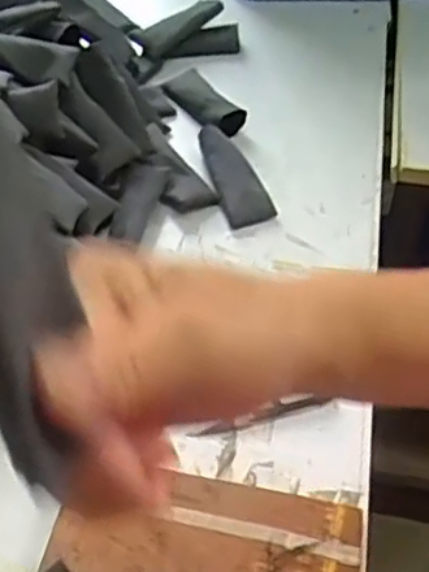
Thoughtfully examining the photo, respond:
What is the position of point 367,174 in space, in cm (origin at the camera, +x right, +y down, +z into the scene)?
(13.4, -9.8, 67.8)

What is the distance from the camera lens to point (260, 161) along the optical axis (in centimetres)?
68.5

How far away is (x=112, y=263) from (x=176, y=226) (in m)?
0.42

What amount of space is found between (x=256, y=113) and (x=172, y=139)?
8.8 cm

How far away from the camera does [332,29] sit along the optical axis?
0.85m

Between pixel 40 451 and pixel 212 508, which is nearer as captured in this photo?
pixel 40 451

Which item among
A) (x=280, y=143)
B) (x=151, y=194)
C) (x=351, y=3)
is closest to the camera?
(x=151, y=194)

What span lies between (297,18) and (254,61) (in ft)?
0.34

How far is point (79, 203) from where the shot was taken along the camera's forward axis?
0.56 meters

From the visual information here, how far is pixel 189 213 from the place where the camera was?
0.64m

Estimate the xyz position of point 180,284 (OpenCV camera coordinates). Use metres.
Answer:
(-0.010, -0.001, 0.223)

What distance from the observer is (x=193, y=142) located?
27.59 inches

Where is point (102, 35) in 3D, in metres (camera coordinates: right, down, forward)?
(-0.110, -0.244, 0.734)

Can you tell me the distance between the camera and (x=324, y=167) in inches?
27.92

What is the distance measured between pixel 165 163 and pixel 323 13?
32.6 centimetres

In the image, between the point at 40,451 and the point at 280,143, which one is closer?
the point at 40,451

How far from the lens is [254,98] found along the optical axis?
0.74 meters

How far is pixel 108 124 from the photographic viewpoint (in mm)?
633

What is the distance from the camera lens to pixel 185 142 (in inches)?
27.67

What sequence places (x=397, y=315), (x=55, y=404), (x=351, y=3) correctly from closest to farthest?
1. (x=55, y=404)
2. (x=397, y=315)
3. (x=351, y=3)

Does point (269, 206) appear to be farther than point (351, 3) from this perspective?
No

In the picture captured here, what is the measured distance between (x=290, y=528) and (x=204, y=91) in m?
0.44

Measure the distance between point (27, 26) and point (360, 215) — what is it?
32.2cm
